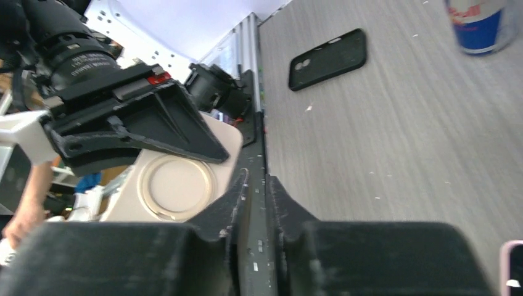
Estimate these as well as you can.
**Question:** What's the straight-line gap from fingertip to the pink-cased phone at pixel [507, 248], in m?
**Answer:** 0.250 m.

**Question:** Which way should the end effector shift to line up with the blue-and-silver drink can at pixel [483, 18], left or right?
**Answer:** Right.

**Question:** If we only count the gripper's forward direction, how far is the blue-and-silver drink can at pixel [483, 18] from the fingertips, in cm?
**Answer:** 18.8 cm.

